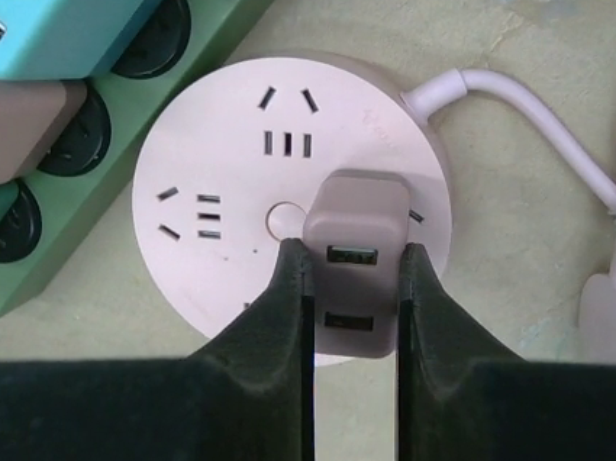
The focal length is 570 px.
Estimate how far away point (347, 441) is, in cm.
23.8
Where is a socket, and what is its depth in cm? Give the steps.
Location: (241, 154)
Opposite edges: (135, 225), (436, 141)
Apparent size = √((436 - 135)² + (225 - 141)²) = 313 px
Physical size ≈ 10.6 cm
Distance = focal length · physical size / apparent size = 570 · 10.6 / 313 = 19.3 cm
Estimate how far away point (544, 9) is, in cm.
18.8
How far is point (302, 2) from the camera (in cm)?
19.6
